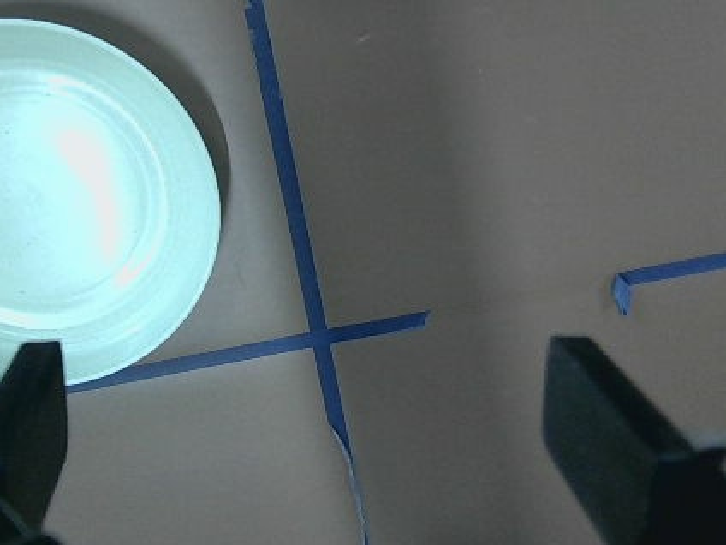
Prompt: Determine the left-right offset of the pale mint plate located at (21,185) from the fingertips.
Options: left: 0.134 m | right: 0.134 m
Response: left: 0.134 m

Prompt: What's the remaining forward stroke to the pale mint plate?
Options: 0.255 m | 0.652 m | 0.408 m | 1.043 m
Response: 0.255 m

